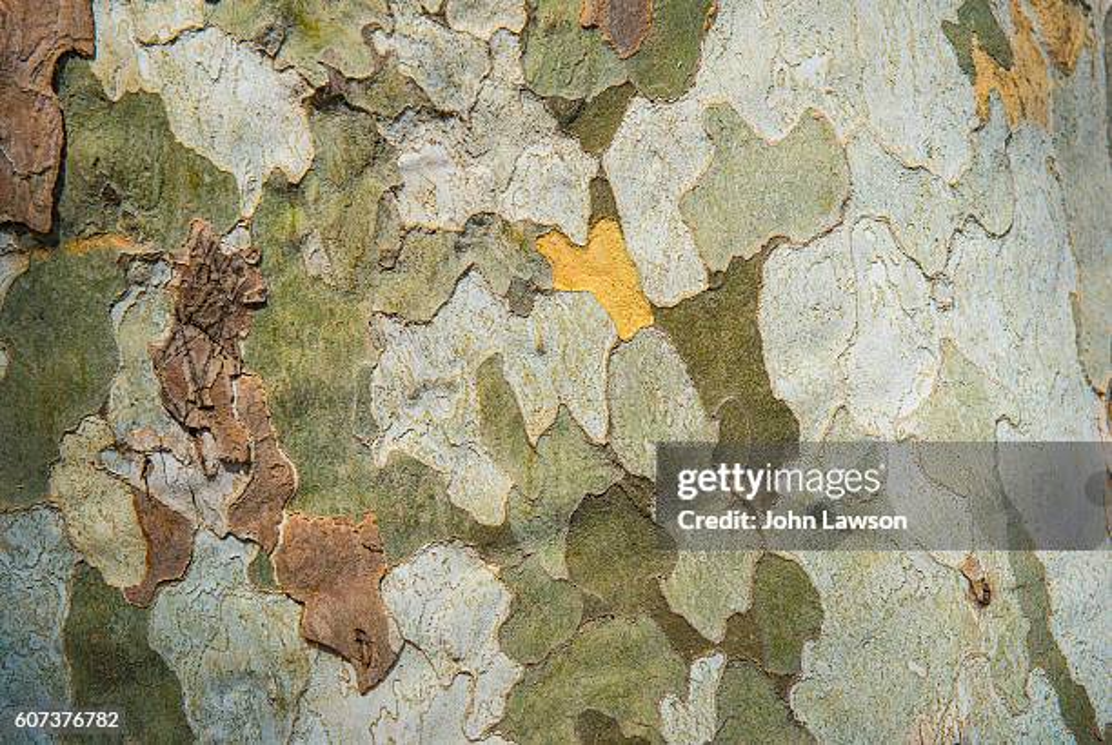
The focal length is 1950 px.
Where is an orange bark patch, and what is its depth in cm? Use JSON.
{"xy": [338, 589], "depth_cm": 78.0}
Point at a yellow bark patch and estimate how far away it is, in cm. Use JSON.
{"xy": [600, 273], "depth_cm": 79.1}
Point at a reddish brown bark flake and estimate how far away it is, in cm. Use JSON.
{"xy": [224, 380], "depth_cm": 77.6}
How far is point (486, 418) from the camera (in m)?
0.782
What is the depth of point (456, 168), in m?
0.784
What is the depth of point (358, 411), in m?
0.778
